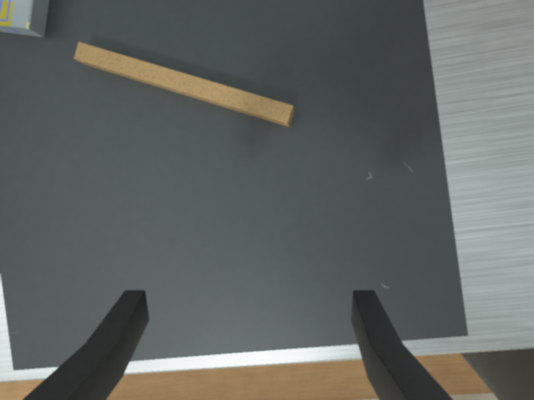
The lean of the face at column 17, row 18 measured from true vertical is 90°.
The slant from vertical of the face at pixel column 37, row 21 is 0°.
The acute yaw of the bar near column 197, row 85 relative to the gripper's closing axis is 19°.
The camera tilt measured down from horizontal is 81°.
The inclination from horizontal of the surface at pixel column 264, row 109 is 0°.
